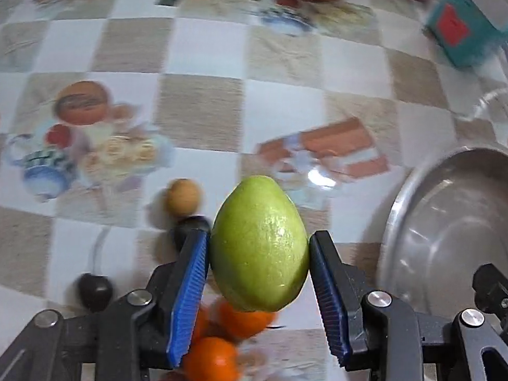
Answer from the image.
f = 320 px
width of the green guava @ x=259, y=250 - 0.035 m
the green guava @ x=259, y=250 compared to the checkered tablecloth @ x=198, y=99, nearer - the green guava
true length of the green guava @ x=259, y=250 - 0.050 m
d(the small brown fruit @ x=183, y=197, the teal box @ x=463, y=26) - 0.316 m
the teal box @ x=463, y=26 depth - 0.265 m
